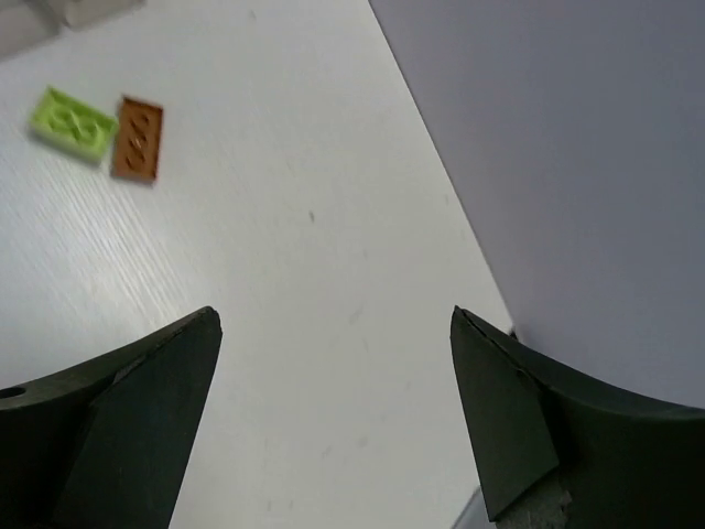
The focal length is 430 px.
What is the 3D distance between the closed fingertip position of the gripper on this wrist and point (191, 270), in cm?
24.7

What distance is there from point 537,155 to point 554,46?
10.8 centimetres

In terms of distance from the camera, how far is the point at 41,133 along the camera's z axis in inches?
12.08

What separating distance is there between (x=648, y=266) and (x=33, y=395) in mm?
520

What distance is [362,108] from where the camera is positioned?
0.492 metres

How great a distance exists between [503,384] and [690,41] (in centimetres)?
39.4

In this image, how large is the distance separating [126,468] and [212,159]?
0.334m

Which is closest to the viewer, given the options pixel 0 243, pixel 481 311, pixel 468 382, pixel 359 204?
pixel 468 382

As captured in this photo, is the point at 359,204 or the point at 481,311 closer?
the point at 359,204

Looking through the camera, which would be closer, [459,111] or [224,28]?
[224,28]

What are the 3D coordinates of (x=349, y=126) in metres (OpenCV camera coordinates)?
(-0.004, -0.160, 0.478)

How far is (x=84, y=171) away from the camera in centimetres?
32.2

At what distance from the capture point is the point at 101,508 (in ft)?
0.268

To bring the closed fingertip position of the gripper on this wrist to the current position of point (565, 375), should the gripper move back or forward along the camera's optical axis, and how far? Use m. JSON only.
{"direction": "back", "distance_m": 0.059}

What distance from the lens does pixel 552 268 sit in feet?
1.720

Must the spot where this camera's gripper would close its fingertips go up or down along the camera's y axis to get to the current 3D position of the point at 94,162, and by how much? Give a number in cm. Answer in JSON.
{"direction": "up", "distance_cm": 9.9}

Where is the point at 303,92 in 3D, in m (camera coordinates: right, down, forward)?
(-0.051, -0.186, 0.448)

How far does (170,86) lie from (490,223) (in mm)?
395

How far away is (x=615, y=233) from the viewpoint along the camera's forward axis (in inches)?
17.83

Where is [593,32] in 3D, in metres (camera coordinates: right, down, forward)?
(0.214, -0.212, 0.380)

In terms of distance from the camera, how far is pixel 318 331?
42.5cm

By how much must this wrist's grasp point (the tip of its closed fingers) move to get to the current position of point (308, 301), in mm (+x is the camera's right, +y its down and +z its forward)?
(-37, 13, 273)

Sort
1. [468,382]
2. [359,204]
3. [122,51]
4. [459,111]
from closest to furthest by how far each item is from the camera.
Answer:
[468,382] < [122,51] < [359,204] < [459,111]

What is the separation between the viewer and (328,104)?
465 mm

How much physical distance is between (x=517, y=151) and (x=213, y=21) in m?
0.340

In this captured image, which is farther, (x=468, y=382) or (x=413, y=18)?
(x=413, y=18)

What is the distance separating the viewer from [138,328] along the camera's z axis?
0.331m
